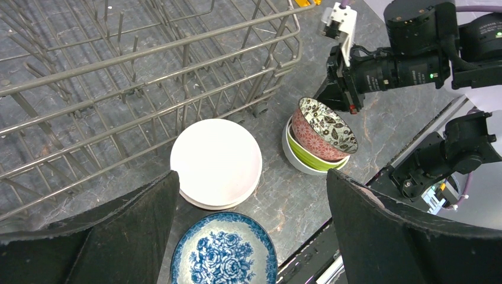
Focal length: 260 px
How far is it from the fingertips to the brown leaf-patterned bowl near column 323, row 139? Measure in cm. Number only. 23.6
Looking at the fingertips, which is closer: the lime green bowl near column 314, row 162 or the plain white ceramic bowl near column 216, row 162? plain white ceramic bowl
